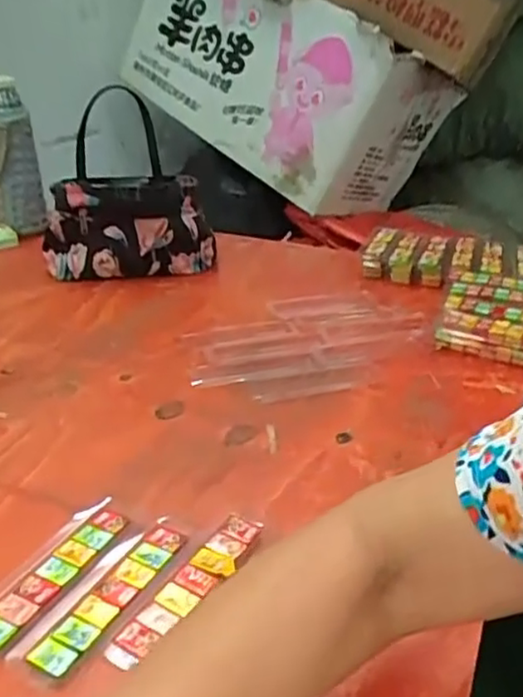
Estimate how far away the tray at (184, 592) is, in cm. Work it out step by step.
Edges: (252, 520), (114, 666)
True size ≈ 13.0 cm
Apparent size = sqrt((252 - 114)^2 + (666 - 520)^2) = 201 px
Focal length ≈ 640 px
Distance = focal length * true size / apparent size = 640 * 13.0 / 201 = 41.4 cm
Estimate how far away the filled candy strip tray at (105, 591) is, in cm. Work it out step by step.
Edges: (172, 528), (39, 671)
True size ≈ 12.6 cm
Apparent size = sqrt((172 - 39)^2 + (671 - 528)^2) = 195 px
Distance = focal length * true size / apparent size = 640 * 12.6 / 195 = 41.4 cm
